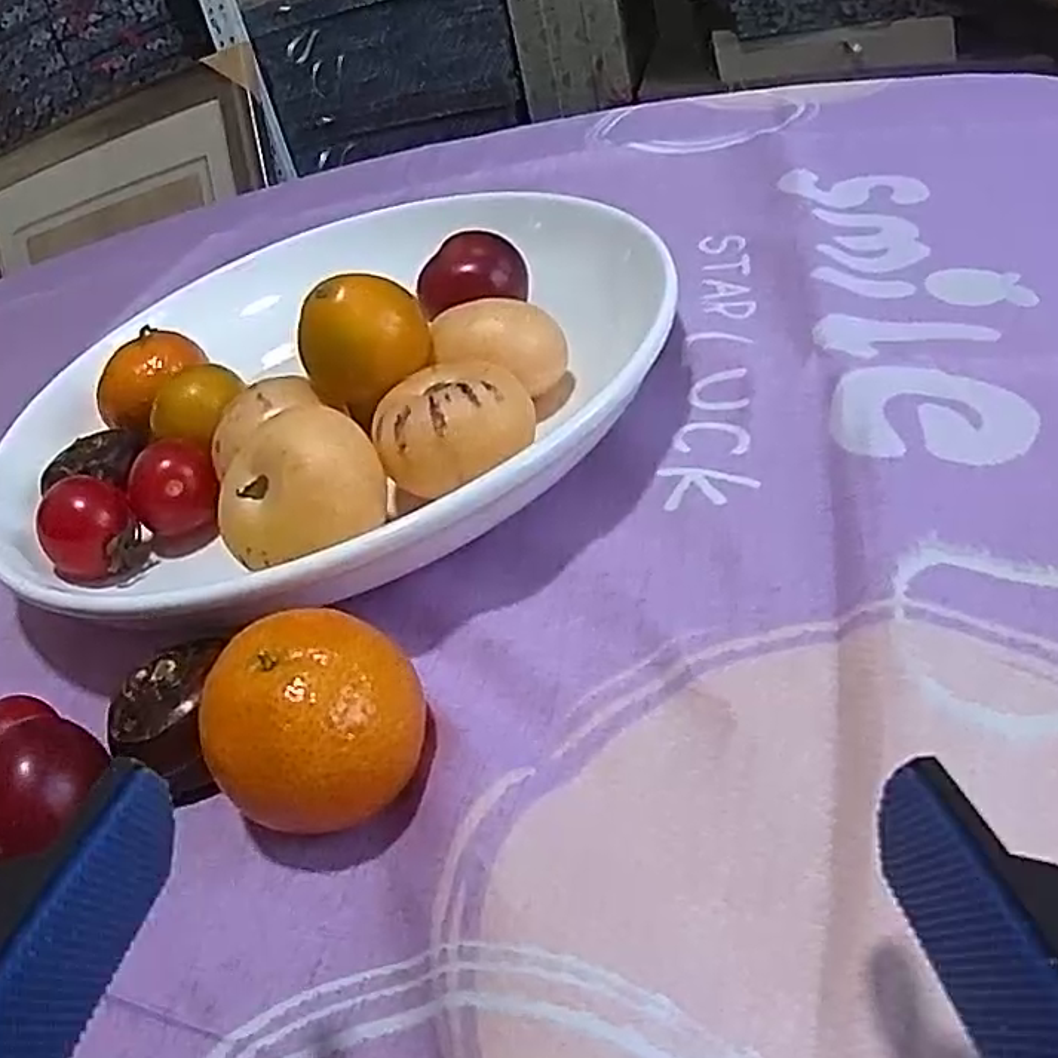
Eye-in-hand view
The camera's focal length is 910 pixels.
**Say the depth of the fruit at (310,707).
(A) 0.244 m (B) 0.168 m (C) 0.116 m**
B

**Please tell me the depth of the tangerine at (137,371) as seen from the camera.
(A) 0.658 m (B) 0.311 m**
B

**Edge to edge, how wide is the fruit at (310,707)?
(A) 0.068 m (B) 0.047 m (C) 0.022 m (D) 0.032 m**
B

